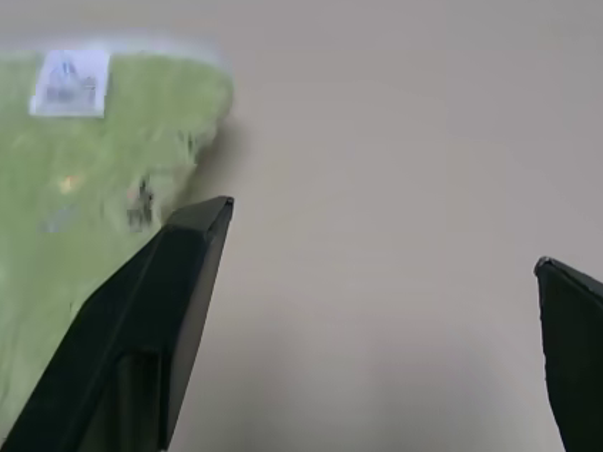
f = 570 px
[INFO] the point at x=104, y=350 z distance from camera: 0.080 metres.
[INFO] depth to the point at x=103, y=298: 0.089 metres.
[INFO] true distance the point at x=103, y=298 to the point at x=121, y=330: 0.008 metres.
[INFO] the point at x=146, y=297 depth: 0.088 metres.
